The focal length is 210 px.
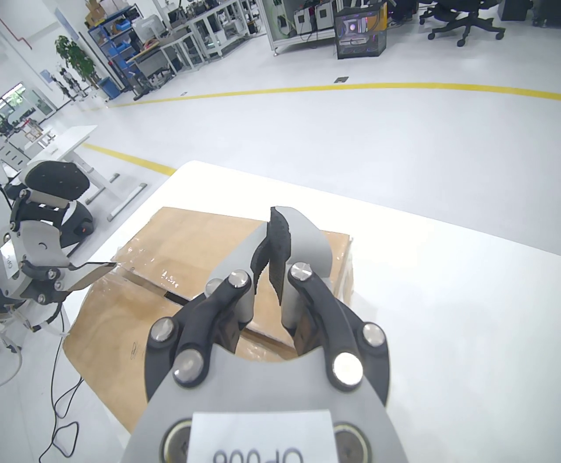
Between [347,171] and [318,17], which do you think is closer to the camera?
[347,171]

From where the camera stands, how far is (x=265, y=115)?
6.814 ft

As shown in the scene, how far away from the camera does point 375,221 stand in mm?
389

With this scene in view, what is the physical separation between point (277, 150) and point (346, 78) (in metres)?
1.145

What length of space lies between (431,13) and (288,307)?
3.561 meters

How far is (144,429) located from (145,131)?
3.656 metres

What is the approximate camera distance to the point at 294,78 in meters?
2.356

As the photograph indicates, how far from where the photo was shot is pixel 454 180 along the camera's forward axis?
104.6 centimetres

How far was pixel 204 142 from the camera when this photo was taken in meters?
2.170

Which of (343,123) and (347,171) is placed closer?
(347,171)

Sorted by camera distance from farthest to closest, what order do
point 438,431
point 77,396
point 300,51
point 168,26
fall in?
point 168,26
point 300,51
point 77,396
point 438,431

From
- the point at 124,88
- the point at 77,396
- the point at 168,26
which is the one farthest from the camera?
the point at 124,88

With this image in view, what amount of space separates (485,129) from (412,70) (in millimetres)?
985

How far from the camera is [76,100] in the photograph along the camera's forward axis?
5.355 meters

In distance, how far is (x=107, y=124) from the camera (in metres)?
3.925

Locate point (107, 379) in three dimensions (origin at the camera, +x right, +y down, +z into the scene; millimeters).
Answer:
(-174, 164, 213)

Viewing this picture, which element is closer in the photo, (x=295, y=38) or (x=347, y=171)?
(x=347, y=171)

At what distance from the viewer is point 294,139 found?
66.61 inches

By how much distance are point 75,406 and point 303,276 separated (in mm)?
1653

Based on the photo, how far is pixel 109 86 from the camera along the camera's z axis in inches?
192.81

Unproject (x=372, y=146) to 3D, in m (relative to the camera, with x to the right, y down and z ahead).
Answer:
(0.677, -0.530, 1.373)

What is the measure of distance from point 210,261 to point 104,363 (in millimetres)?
160

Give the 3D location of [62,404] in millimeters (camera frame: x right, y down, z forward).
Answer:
(-1129, 973, 1017)
